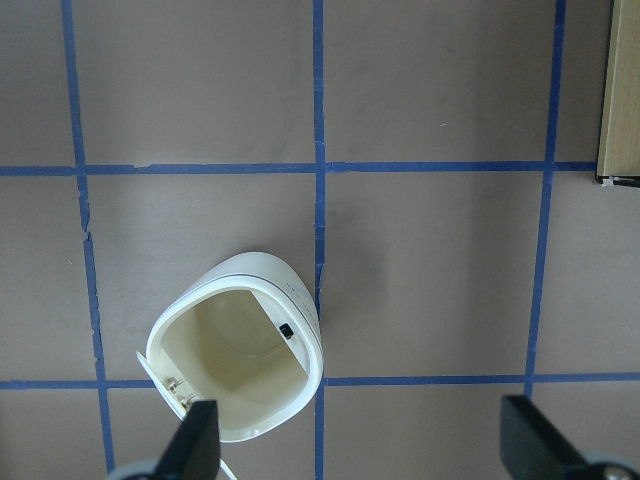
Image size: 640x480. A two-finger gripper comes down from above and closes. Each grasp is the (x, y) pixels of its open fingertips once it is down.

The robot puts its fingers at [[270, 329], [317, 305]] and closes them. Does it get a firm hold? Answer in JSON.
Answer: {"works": true}

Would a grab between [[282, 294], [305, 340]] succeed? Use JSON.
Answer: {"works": false, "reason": "too_narrow"}

